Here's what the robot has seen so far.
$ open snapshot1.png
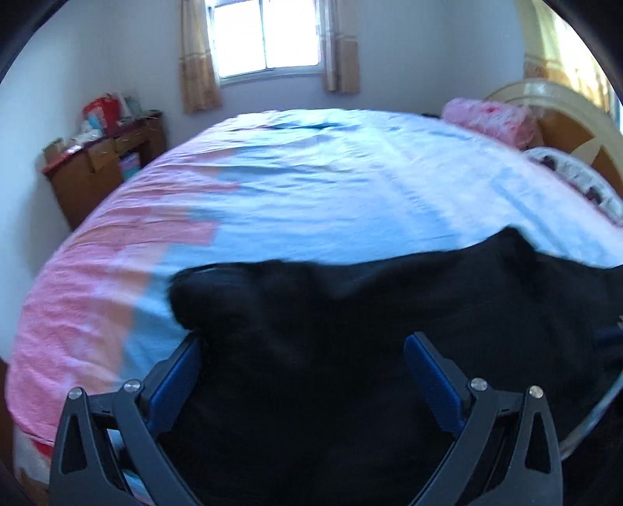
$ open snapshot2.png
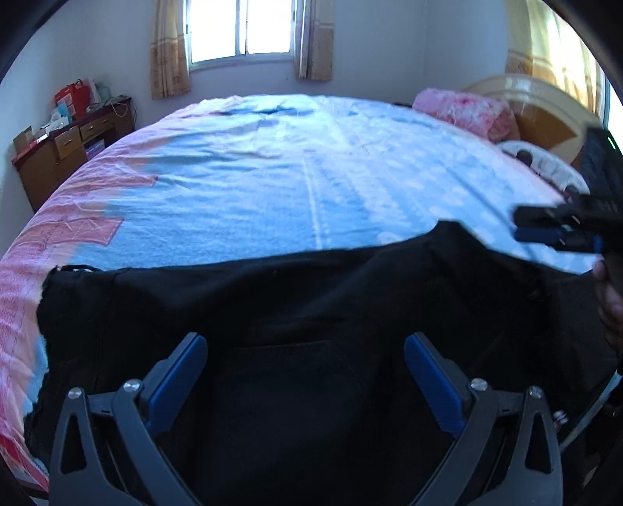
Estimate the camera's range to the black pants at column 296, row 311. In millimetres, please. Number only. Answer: 124
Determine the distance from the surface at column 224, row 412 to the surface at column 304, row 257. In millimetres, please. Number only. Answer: 100
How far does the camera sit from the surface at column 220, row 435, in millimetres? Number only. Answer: 83
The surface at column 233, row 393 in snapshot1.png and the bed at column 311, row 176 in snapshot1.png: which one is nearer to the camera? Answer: surface at column 233, row 393 in snapshot1.png
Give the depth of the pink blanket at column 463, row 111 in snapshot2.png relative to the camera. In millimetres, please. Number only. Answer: 830
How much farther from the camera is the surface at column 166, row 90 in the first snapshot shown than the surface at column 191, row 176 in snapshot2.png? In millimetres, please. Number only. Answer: 1271
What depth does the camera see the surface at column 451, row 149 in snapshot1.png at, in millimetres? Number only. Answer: 508
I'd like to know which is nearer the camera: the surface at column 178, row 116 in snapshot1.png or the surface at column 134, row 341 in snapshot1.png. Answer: surface at column 134, row 341 in snapshot1.png
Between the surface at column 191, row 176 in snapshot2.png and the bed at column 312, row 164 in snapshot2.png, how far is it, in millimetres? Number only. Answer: 167
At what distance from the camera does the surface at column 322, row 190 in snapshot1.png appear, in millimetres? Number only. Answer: 313
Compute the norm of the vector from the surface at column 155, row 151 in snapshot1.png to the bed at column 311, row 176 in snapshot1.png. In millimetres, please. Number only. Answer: 2170
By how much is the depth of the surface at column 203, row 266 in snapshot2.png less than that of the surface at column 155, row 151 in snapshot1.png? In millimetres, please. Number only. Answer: 1587
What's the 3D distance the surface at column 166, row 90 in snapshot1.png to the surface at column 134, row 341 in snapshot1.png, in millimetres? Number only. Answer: 2563
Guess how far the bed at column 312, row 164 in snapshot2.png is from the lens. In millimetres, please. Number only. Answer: 310
